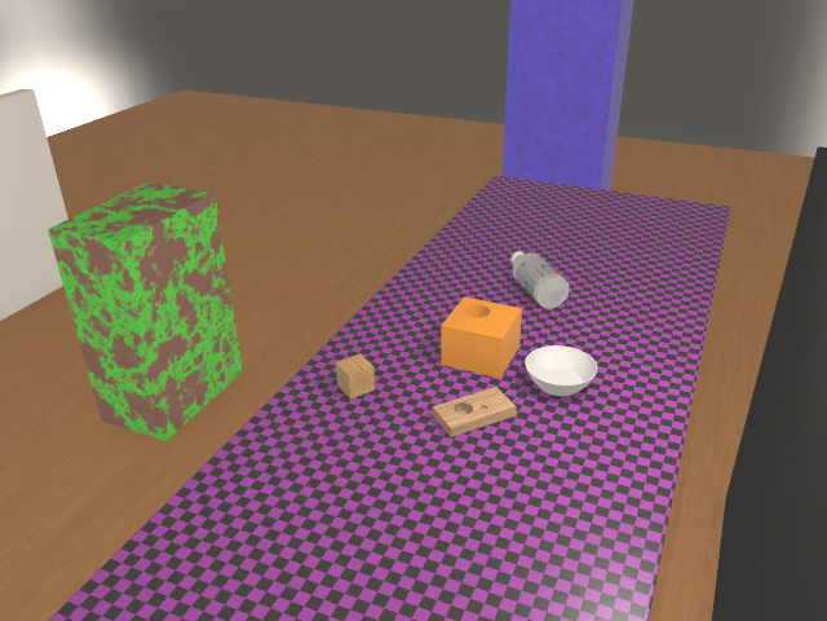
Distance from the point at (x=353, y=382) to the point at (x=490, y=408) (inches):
8.7
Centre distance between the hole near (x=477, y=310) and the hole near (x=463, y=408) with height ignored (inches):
7.7
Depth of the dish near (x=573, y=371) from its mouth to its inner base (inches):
1.3
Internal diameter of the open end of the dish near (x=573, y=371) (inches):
4.4
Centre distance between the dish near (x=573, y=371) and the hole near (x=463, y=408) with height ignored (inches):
7.3
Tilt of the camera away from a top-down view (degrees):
60
